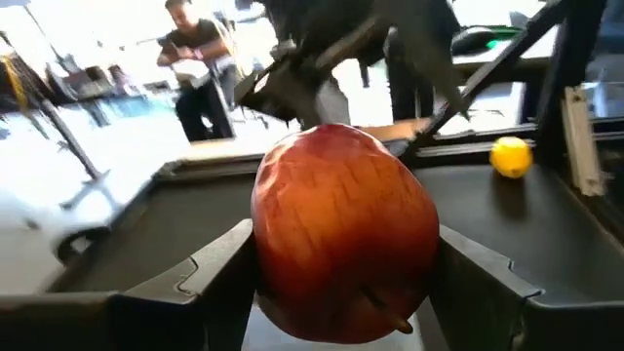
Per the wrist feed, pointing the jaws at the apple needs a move up.
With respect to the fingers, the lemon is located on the right.
